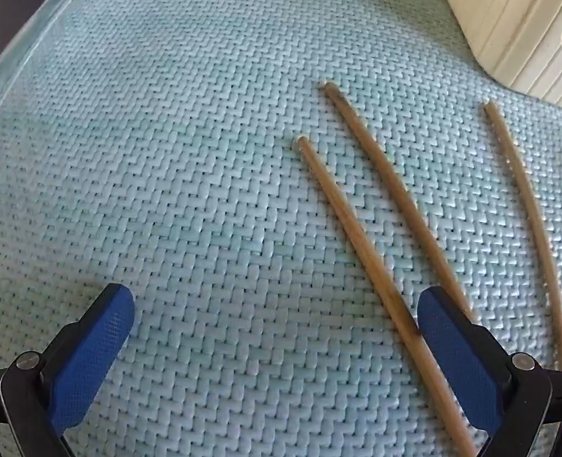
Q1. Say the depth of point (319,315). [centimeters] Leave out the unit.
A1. 11.5

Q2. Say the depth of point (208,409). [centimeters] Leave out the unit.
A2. 10.1

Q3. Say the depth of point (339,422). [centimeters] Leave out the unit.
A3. 10.2

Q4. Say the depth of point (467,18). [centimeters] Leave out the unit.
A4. 17.9

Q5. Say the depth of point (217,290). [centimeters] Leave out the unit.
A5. 11.7

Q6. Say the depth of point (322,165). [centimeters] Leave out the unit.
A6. 13.5

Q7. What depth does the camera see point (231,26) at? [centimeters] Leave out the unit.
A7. 16.9

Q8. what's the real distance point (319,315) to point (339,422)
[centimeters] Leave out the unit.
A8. 3.9

